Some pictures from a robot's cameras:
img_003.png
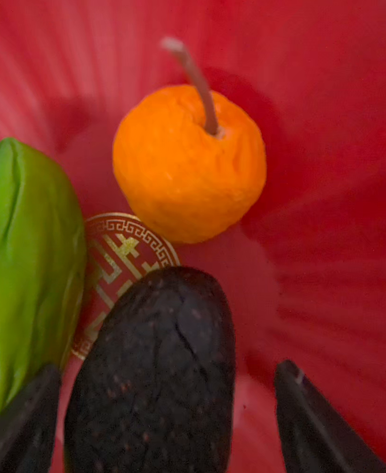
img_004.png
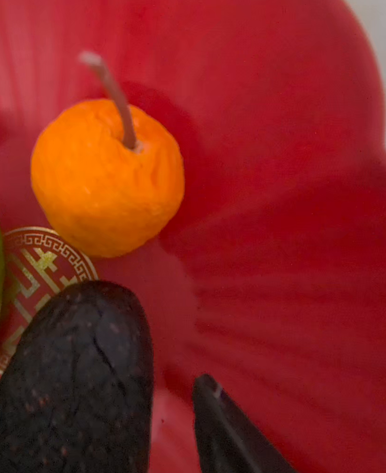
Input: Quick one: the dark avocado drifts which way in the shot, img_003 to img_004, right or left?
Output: left
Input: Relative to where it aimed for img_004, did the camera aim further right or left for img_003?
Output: left
